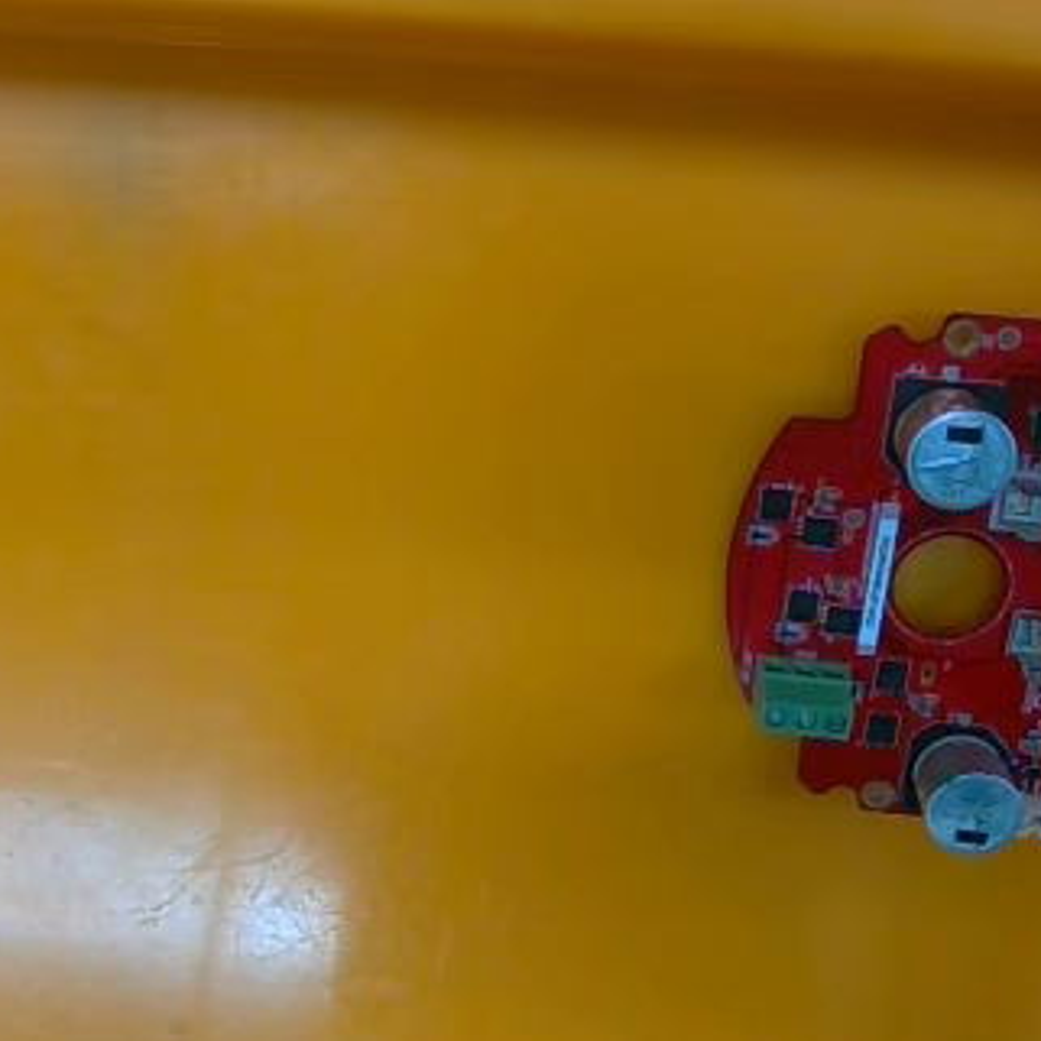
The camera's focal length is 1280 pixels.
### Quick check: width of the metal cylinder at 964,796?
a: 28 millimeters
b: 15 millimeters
b

